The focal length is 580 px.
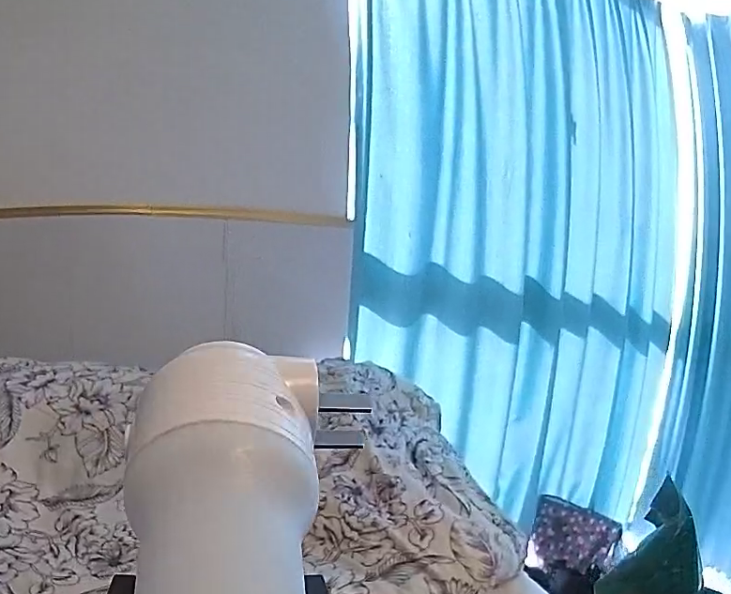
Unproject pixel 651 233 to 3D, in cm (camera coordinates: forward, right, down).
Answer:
(211.5, 115.1, -31.5)

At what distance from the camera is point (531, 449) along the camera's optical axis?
194.3 cm

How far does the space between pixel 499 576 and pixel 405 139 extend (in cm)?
121.7

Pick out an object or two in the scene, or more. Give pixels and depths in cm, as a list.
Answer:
- green bag (656, 572): 14.4 cm

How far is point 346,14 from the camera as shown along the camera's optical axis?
4.780 ft

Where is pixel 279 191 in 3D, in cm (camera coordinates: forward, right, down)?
(141.4, -20.2, -26.3)

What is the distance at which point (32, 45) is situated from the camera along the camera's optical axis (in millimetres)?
1129

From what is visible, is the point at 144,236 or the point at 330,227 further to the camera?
the point at 330,227

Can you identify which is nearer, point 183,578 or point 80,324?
point 183,578

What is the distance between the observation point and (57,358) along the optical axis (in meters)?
1.184

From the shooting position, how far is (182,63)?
1.286 meters

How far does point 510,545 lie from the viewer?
0.802m

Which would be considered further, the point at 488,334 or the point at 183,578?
the point at 488,334

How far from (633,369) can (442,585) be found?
1.769 m

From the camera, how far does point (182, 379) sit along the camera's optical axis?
0.396ft

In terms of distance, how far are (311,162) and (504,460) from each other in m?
1.163

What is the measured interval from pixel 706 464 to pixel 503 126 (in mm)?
1550

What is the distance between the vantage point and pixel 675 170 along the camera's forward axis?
2161 millimetres
